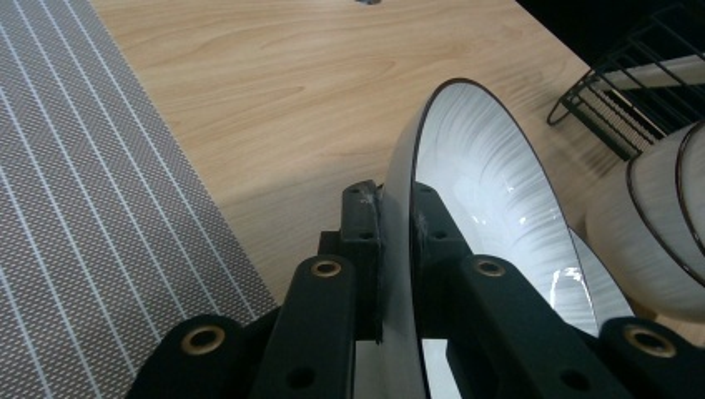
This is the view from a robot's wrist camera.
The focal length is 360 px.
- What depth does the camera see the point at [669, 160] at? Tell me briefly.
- That's 0.201m.
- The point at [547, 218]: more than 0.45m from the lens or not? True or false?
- False
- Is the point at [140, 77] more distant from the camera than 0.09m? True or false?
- True
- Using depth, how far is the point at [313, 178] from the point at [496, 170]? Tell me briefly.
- Best guess: 0.107m.
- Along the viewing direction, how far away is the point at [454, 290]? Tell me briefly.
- Depth: 0.074m.
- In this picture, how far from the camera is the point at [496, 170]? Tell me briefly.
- Looks like 0.204m.
